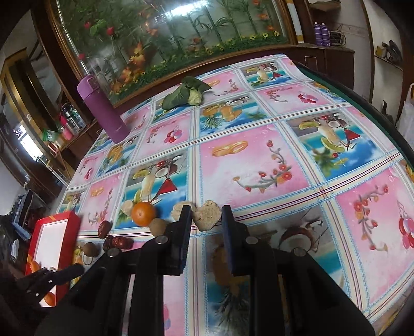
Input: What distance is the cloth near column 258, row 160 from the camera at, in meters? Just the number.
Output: 0.195
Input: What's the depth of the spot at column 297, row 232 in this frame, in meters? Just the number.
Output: 0.121
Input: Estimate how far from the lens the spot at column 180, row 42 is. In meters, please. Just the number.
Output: 0.931
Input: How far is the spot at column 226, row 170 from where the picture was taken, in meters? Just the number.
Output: 0.204
